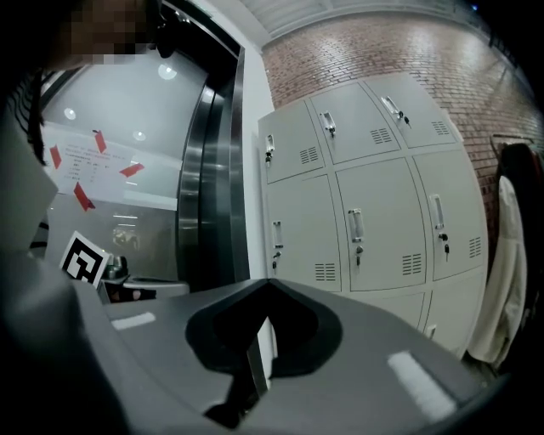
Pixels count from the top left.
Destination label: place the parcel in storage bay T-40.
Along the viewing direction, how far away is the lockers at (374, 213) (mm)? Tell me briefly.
Maybe 341 mm.
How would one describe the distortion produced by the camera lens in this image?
Strong fisheye distortion with dark corners
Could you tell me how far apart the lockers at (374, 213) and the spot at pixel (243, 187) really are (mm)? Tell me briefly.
Straight line: 469 mm.
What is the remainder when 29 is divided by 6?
5
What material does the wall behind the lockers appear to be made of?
Brick
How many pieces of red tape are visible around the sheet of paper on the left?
Four
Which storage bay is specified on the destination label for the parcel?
T-40
